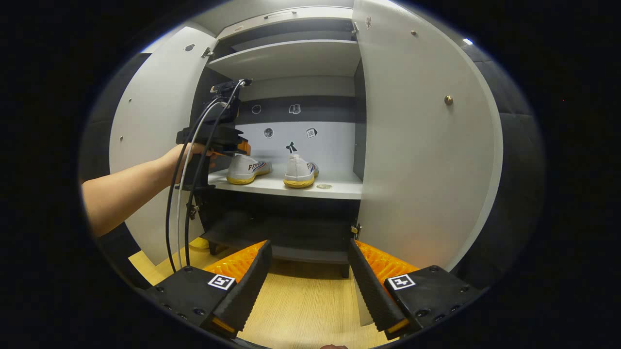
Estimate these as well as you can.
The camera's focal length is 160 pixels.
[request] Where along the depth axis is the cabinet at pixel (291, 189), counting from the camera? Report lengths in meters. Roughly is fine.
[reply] 0.32 m from the camera.
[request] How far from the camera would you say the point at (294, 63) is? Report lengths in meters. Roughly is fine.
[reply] The camera is 0.39 m from the point at (294, 63).
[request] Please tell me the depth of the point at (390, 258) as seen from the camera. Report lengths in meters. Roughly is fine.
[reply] That's 0.10 m.
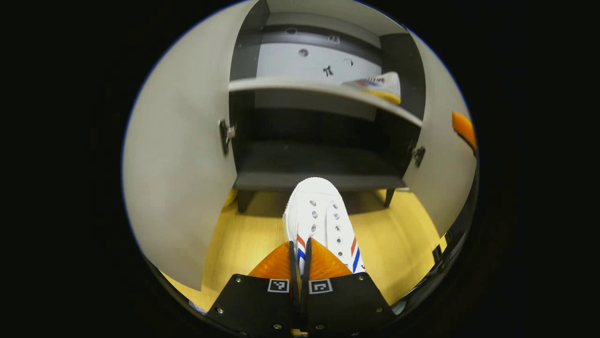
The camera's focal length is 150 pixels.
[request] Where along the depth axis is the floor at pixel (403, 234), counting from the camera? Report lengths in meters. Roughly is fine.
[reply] 0.30 m from the camera.
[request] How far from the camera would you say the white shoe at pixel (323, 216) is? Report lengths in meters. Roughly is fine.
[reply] The camera is 0.15 m from the white shoe at pixel (323, 216).
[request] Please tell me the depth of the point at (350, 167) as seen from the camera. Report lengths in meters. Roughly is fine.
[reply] That's 0.37 m.
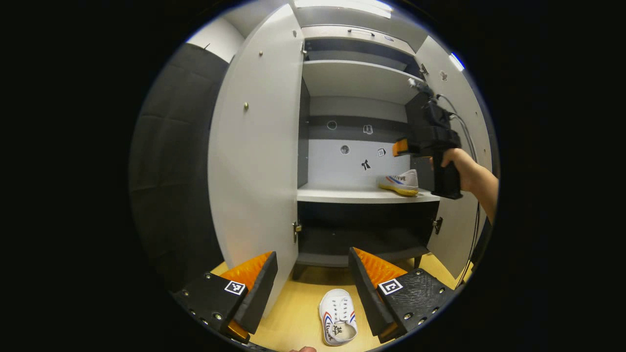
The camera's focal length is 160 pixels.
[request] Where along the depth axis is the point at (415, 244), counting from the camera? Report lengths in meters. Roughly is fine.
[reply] 0.39 m from the camera.
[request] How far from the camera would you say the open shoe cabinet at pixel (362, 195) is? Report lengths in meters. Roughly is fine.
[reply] The camera is 0.37 m from the open shoe cabinet at pixel (362, 195).
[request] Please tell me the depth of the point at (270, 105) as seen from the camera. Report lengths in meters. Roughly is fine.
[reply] That's 0.20 m.
